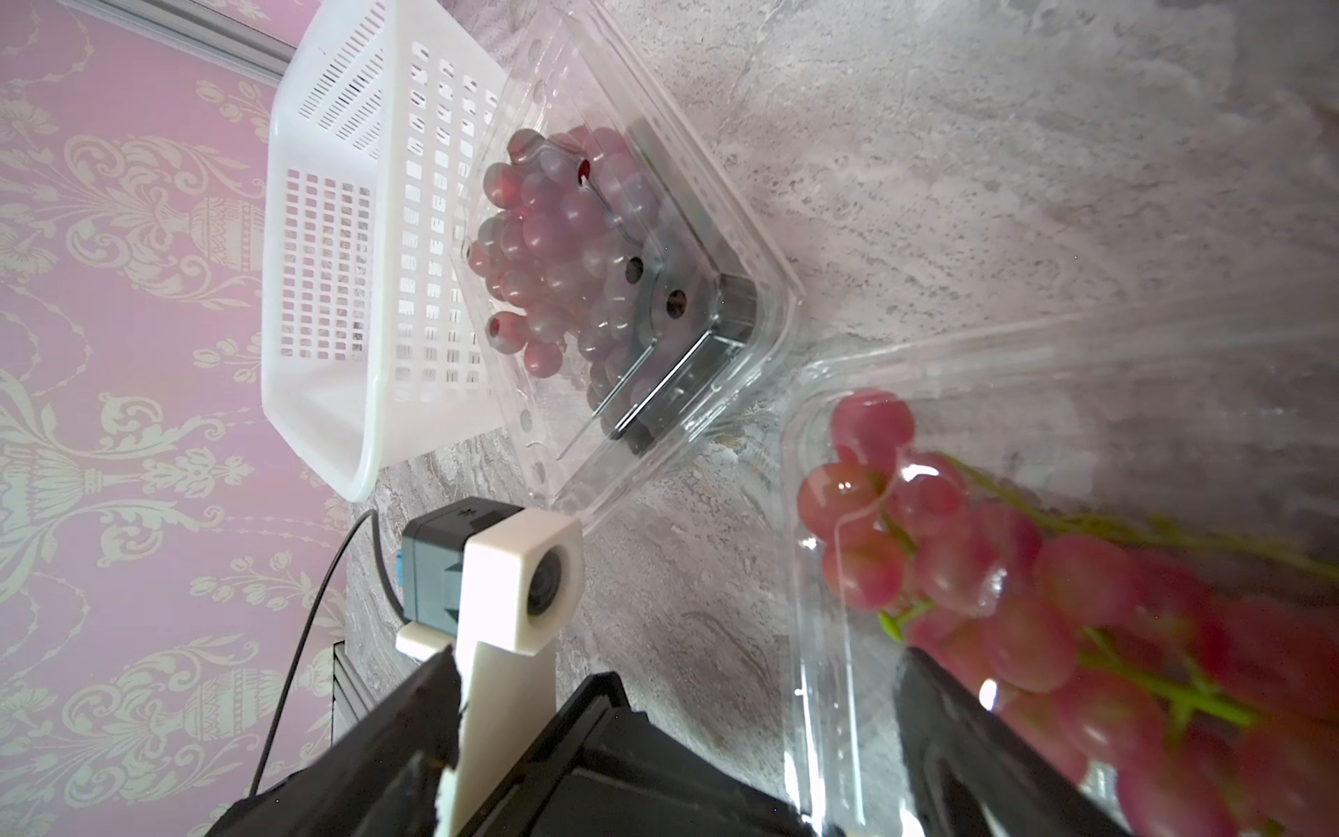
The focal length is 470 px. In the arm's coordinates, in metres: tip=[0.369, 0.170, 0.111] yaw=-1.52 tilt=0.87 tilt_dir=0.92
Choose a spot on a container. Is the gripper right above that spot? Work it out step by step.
Container: pixel (1067, 518)
Going straight down, the gripper lands at: (862, 574)
Offset right in the picture ≈ 0.058 m
Offset up in the picture ≈ 0.026 m
Picture right, in the arm's axes = (cos(yaw), sin(yaw)) = (cos(-1.52), sin(-1.52)) = (0.051, -0.999)
Picture up, in the arm's axes = (-sin(yaw), cos(yaw)) = (0.999, 0.051)
Move = offset right · picture right + offset up · picture up = 0.058 · (0.051, -0.999) + 0.026 · (0.999, 0.051) = (0.029, -0.057) m
New position = tip + move = (0.369, 0.170) + (0.029, -0.057) = (0.398, 0.113) m
Distance to move = √(0.029² + (-0.057)²) = 0.064 m
Lined up (within 0.02 m)? 0.064 ≥ 0.02, so no
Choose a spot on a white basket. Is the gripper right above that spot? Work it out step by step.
White basket: pixel (374, 388)
Going straight down, the gripper lands at: (862, 574)
Offset right in the picture ≈ -0.182 m
Offset up in the picture ≈ 0.066 m
Picture right, in the arm's axes = (cos(yaw), sin(yaw)) = (cos(-1.52), sin(-1.52)) = (0.051, -0.999)
Picture up, in the arm's axes = (-sin(yaw), cos(yaw)) = (0.999, 0.051)
Move = offset right · picture right + offset up · picture up = -0.182 · (0.051, -0.999) + 0.066 · (0.999, 0.051) = (0.057, 0.185) m
New position = tip + move = (0.369, 0.170) + (0.057, 0.185) = (0.426, 0.355) m
Distance to move = √(0.057² + 0.185²) = 0.194 m
Lined up (within 0.02 m)? 0.194 ≥ 0.02, so no
